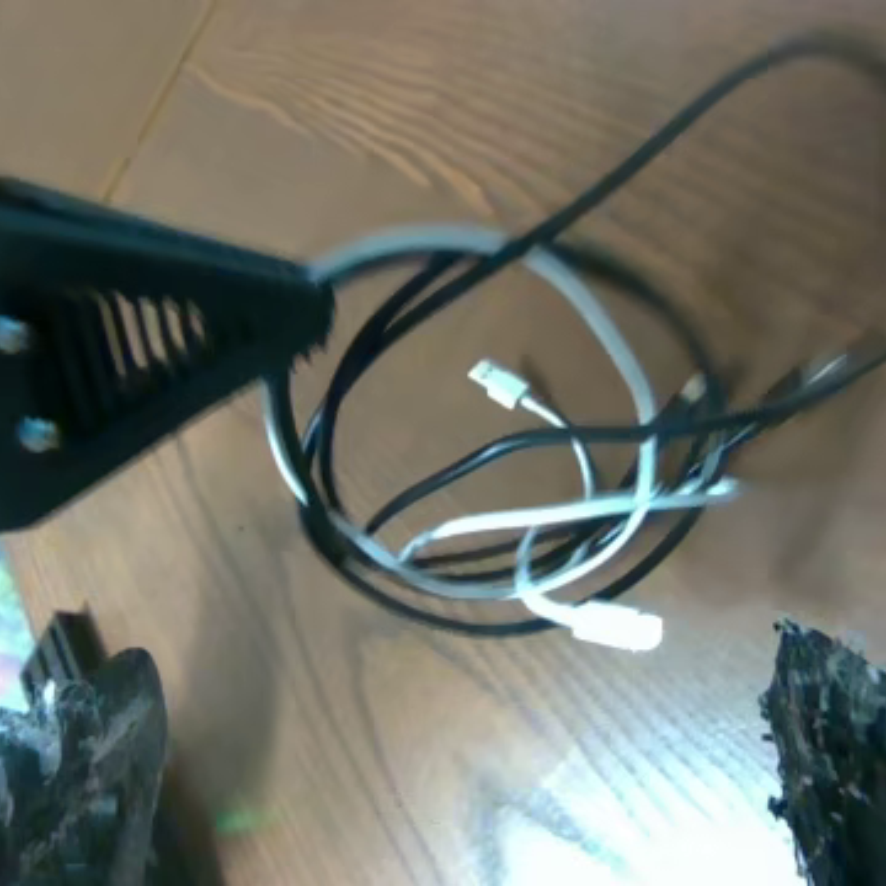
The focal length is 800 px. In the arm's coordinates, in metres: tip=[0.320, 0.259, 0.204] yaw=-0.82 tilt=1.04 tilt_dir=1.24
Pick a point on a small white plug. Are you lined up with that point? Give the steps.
Small white plug: at (498, 380)
Spot straight below the gripper: (876, 785)
Gap right in the image ≈ -0.131 m
Gap up in the image ≈ 0.184 m
Image right, in the arm's axes = (cos(yaw), sin(yaw)) = (cos(-0.82), sin(-0.82)) = (0.682, -0.731)
Image up, in the arm's axes = (-sin(yaw), cos(yaw)) = (0.731, 0.682)
Move = gap right × image right + gap up × image up = -0.131 × (0.682, -0.731) + 0.184 × (0.731, 0.682) = (0.045, 0.221) m
Goal = tip + move = (0.320, 0.259) + (0.045, 0.221) = (0.365, 0.480) m
Length of the move = √(0.045² + 0.221²) = 0.226 m
Lined up (within 0.02 m)? 0.226 ≥ 0.02, so no
